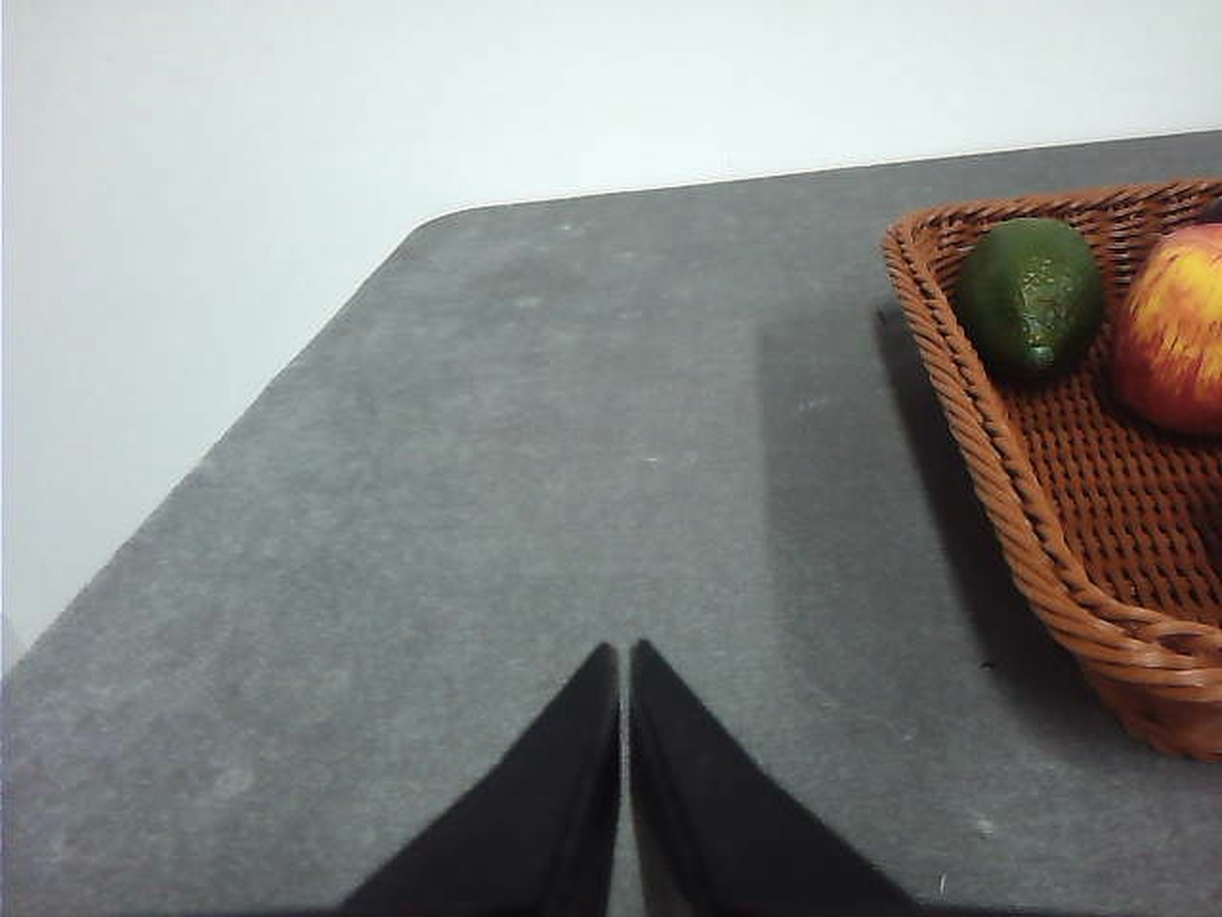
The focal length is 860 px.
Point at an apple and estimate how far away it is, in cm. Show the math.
Location: (1175, 325)
Endpoints: (1166, 235), (1166, 426)
Size in pixels = 426 - 235 = 191 px
True size: about 6.6 cm
Depth = focal length * true size / size in pixels = 860 * 6.6 / 191 = 29.7 cm
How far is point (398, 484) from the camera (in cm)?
38.4
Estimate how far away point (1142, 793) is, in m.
0.219
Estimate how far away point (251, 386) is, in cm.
83.7
